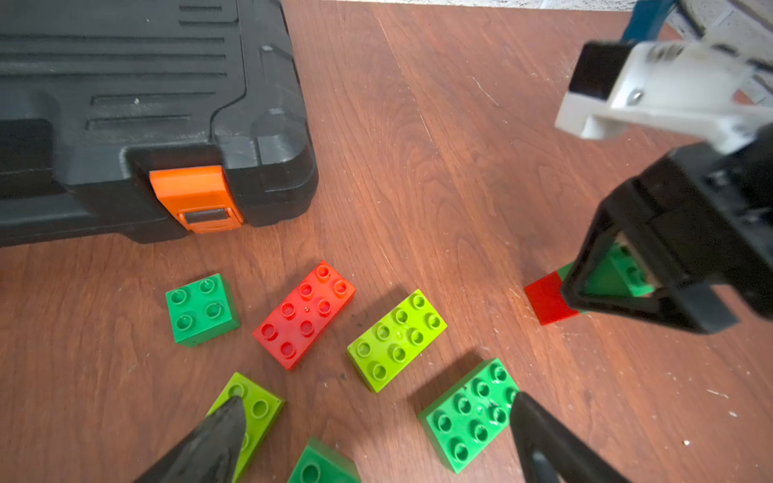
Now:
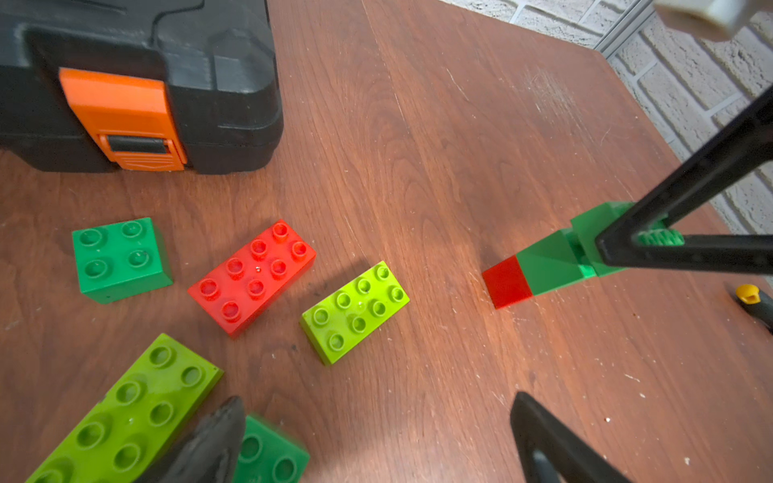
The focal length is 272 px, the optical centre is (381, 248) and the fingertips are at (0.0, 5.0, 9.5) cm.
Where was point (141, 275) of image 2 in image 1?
[217, 323]
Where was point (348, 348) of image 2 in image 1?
[390, 377]
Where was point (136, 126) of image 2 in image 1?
[204, 203]
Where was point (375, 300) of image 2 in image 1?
[413, 329]
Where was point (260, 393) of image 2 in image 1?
[317, 419]
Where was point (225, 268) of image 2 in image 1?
[280, 311]
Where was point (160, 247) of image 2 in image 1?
[228, 297]
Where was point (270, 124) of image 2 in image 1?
[307, 180]
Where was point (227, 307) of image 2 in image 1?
[284, 346]
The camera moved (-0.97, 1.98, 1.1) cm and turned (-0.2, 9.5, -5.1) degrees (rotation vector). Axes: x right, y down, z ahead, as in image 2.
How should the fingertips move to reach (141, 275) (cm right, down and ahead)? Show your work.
In image 1: (217, 323)
Lens distortion: small, but non-square pixels can throw off triangulation
Depth by eye ~ 13.7 cm
Right of the camera ~ -12.1 cm
Down from the camera ~ 1.2 cm
From the fingertips = (right, down, depth) - fingertips = (-12.1, 1.2, 13.7) - (0.0, 5.0, 9.5) = (-12.1, -3.8, 4.2) cm
If I closed now, would that point be between the fingertips? no
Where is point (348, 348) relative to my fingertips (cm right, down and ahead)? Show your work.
In image 1: (390, 377)
Lens distortion: small, but non-square pixels can throw off triangulation
Depth by eye ~ 15.5 cm
Right of the camera ~ -1.9 cm
Down from the camera ~ 5.3 cm
From the fingertips = (right, down, depth) - fingertips = (-1.9, 5.3, 15.5) - (0.0, 5.0, 9.5) = (-1.9, 0.3, 6.0) cm
If I closed now, would that point be between the fingertips? no
